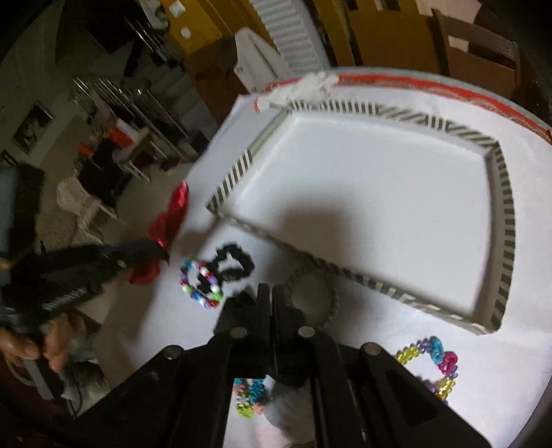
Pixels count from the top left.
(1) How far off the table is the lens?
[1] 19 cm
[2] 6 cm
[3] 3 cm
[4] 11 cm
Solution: 1
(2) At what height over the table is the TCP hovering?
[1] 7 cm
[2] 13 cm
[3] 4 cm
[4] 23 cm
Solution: 1
